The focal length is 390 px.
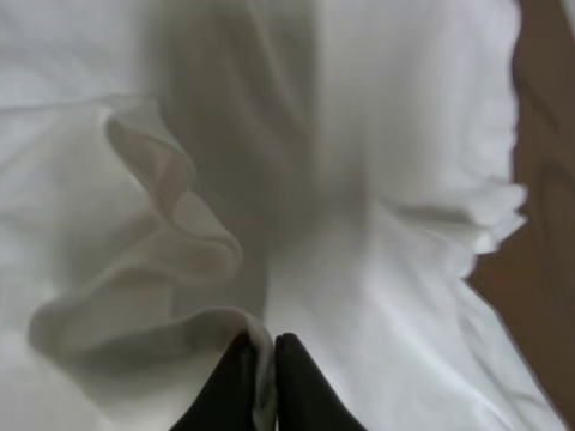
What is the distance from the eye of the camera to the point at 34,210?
0.350 feet

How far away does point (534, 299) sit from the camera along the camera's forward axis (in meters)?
0.280

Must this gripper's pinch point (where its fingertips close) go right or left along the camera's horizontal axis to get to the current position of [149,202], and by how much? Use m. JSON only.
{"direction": "left", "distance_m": 0.039}

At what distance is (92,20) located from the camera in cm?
11.5

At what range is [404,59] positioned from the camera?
7.51 inches

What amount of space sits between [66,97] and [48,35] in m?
0.018

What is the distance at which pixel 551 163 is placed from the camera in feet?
0.930

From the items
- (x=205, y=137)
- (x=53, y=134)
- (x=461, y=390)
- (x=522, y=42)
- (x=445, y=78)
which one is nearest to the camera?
(x=53, y=134)

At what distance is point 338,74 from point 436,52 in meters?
0.070

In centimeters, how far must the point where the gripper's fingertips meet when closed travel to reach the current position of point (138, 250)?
5.4

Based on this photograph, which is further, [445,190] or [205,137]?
[445,190]

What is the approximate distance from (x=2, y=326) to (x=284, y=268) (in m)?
0.095

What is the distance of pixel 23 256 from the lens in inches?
4.17

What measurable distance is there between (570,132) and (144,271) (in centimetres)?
32.2

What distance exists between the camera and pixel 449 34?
0.210 meters

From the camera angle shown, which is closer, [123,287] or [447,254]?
[123,287]

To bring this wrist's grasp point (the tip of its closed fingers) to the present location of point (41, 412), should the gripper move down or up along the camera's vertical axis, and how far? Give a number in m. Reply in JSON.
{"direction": "down", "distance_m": 0.023}

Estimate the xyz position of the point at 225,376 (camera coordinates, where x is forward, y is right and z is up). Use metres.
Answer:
(0.070, -0.011, -0.029)

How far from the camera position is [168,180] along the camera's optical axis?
0.129 meters

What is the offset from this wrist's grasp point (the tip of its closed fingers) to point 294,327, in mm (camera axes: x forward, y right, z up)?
(66, 9, -12)

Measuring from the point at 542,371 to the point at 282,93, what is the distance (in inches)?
11.24

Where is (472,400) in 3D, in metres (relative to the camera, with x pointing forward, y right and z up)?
(0.237, 0.111, -0.111)

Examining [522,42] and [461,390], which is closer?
[461,390]

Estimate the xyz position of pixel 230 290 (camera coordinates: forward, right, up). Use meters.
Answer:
(0.141, -0.021, -0.027)

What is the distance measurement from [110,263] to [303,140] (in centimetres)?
8.7

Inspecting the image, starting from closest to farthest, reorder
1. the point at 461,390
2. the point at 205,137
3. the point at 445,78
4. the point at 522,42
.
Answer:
the point at 205,137 < the point at 445,78 < the point at 461,390 < the point at 522,42

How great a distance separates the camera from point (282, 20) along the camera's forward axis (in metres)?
0.151
